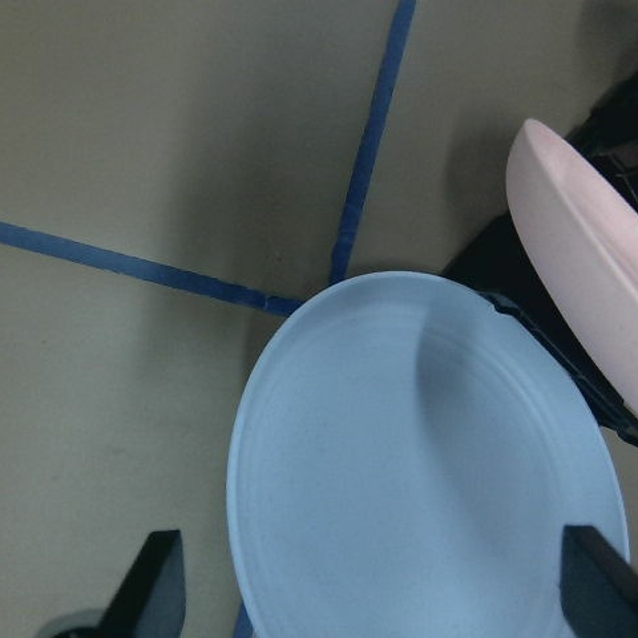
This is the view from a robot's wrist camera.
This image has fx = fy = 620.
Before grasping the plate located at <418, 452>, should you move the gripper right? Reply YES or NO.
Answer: YES
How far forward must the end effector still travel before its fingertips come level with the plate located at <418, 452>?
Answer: 13.5 centimeters
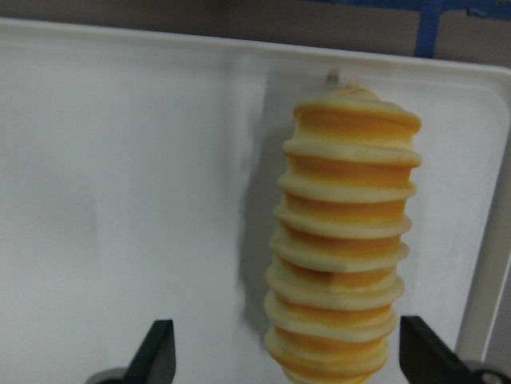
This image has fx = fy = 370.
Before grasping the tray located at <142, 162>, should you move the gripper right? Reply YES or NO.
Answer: NO
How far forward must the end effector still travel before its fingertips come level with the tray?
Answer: 3.8 centimeters
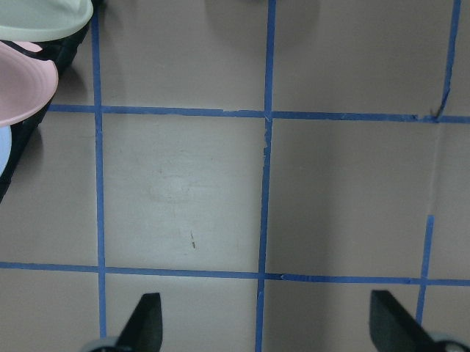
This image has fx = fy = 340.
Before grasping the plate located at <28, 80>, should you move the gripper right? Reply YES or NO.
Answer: NO
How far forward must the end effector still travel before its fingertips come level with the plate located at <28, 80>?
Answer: 29.3 centimeters
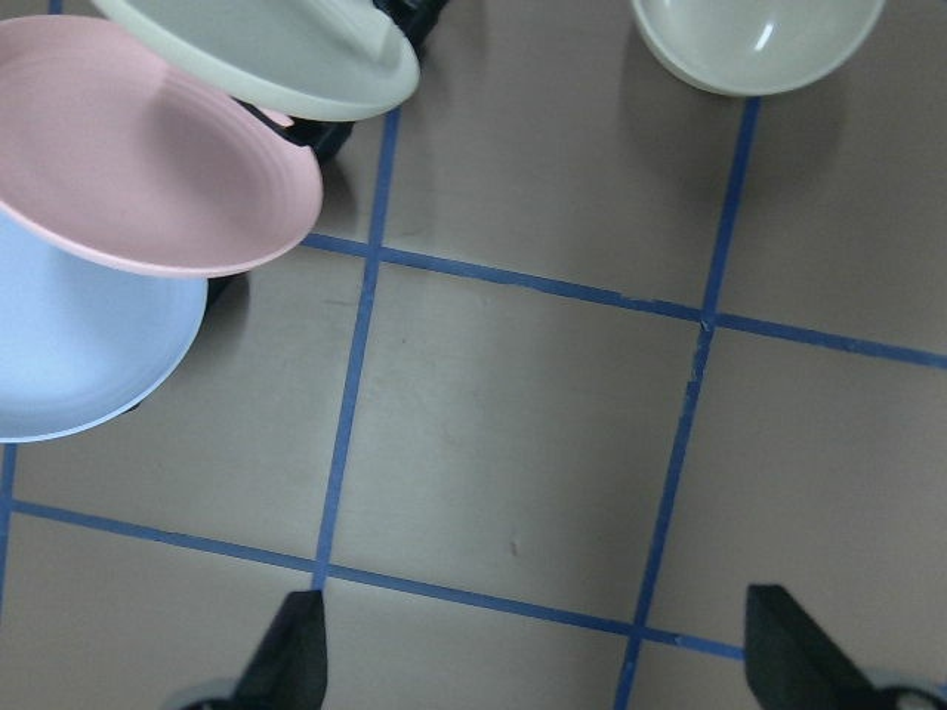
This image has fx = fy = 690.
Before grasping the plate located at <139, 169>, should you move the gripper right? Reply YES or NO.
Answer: NO
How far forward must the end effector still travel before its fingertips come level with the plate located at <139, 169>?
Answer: 25.8 centimeters
